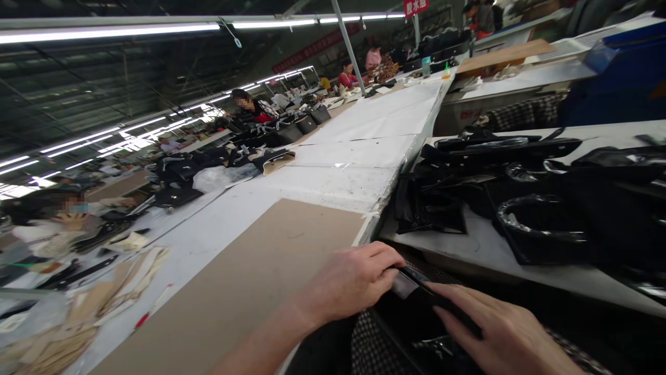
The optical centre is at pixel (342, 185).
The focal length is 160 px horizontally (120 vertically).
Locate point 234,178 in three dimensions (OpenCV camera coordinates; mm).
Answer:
(-690, -58, 1036)

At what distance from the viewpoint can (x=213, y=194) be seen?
1.019 m

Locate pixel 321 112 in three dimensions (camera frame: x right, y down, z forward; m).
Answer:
(-0.212, -0.976, 1.638)

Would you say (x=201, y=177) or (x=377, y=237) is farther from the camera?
(x=201, y=177)

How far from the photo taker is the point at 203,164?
1237 mm

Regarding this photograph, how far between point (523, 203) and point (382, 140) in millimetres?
653

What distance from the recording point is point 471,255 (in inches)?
16.54

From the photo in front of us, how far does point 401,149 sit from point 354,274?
2.243ft

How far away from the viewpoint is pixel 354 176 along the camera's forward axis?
687 mm

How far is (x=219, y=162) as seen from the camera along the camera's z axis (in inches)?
46.21

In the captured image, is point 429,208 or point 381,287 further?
point 429,208

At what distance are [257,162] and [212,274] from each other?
2.540 feet

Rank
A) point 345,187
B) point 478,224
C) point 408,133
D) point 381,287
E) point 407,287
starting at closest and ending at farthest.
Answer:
point 381,287
point 407,287
point 478,224
point 345,187
point 408,133

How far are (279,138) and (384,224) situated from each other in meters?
1.293

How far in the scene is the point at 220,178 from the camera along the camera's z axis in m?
0.981

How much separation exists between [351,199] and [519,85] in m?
1.699

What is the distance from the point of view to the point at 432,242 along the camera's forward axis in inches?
18.49

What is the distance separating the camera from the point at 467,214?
50.2 centimetres

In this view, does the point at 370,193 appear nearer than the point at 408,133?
Yes

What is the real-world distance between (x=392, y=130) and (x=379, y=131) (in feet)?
0.256

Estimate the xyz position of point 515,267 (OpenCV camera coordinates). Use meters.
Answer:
(0.398, 0.250, 0.373)

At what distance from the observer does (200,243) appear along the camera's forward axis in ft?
2.097

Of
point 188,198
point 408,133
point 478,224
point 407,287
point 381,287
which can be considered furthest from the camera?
point 188,198
